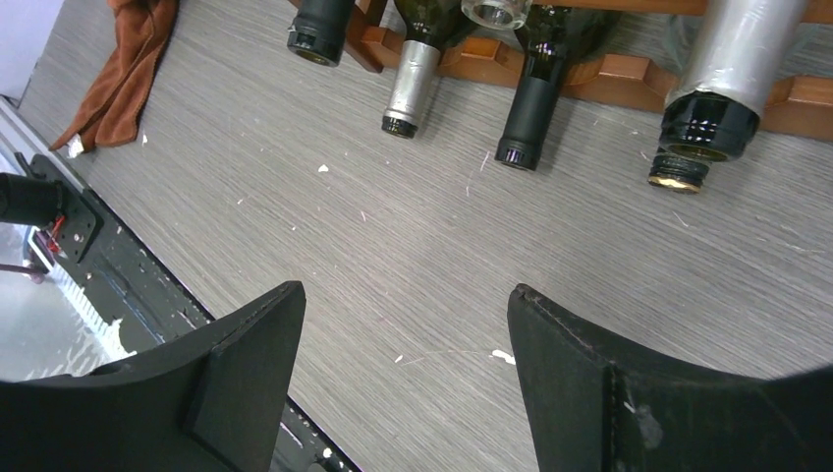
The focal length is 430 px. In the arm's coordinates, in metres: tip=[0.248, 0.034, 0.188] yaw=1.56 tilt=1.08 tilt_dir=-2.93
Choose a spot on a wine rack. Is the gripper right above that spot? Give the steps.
Wine rack: at (620, 81)
Where the gripper would land: (501, 301)
Error right in the image ≈ 0.087 m
Error up in the image ≈ 0.131 m
Image right, in the arm's axes = (cos(yaw), sin(yaw)) = (cos(1.56), sin(1.56)) = (0.011, 1.000)
Image up, in the arm's axes = (-sin(yaw), cos(yaw)) = (-1.000, 0.011)
Move = error right · image right + error up · image up = 0.087 · (0.011, 1.000) + 0.131 · (-1.000, 0.011) = (-0.130, 0.088) m
Target = tip + move = (0.248, 0.034) + (-0.130, 0.088) = (0.118, 0.122) m
Distance to move = √((-0.130)² + 0.088²) = 0.157 m
Lined up (within 0.02 m)? 0.157 ≥ 0.02, so no
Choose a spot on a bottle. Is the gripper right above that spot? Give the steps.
Bottle: at (438, 25)
Where the gripper would land: (501, 301)
Error right in the image ≈ -0.027 m
Error up in the image ≈ 0.198 m
Image right, in the arm's axes = (cos(yaw), sin(yaw)) = (cos(1.56), sin(1.56)) = (0.011, 1.000)
Image up, in the arm's axes = (-sin(yaw), cos(yaw)) = (-1.000, 0.011)
Move = error right · image right + error up · image up = -0.027 · (0.011, 1.000) + 0.198 · (-1.000, 0.011) = (-0.198, -0.025) m
Target = tip + move = (0.248, 0.034) + (-0.198, -0.025) = (0.050, 0.009) m
Distance to move = √((-0.198)² + (-0.025)²) = 0.200 m
Lined up (within 0.02 m)? 0.200 ≥ 0.02, so no
